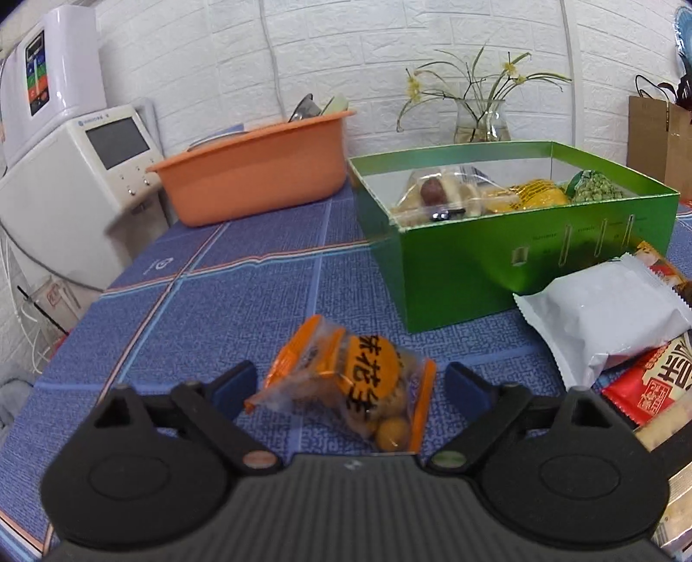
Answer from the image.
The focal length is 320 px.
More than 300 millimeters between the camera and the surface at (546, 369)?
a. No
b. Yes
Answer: a.
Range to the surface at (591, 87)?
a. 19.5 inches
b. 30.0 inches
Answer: a.
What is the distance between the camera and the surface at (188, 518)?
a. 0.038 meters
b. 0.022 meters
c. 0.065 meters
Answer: a.
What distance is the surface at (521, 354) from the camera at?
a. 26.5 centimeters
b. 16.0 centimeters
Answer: b.
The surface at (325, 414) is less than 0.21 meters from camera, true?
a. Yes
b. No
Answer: a.
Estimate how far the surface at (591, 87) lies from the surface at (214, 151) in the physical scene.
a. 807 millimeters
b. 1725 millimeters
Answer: a.
